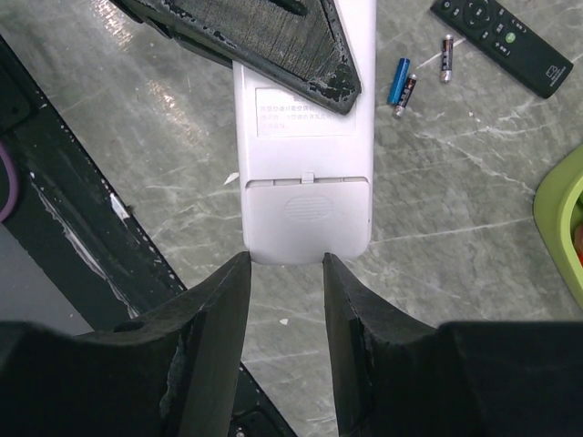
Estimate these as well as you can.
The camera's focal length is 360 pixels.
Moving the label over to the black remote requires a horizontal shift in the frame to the right.
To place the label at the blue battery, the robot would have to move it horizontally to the right in the image.
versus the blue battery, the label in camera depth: closer
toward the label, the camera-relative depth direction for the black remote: closer
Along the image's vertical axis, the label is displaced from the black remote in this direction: down.
